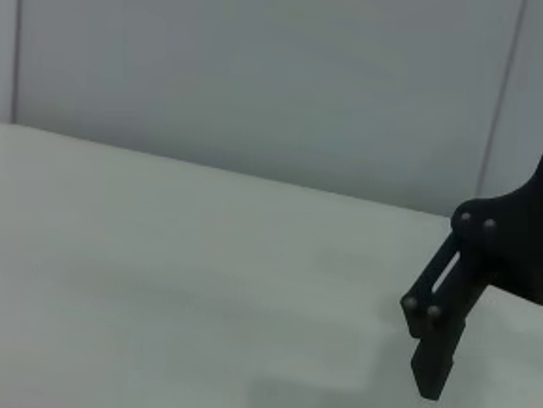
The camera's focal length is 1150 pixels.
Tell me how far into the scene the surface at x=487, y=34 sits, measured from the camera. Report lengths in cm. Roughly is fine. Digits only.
88
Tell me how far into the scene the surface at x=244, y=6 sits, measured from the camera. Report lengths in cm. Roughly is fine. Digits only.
90
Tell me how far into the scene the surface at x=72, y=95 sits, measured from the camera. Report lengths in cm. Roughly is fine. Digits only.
95
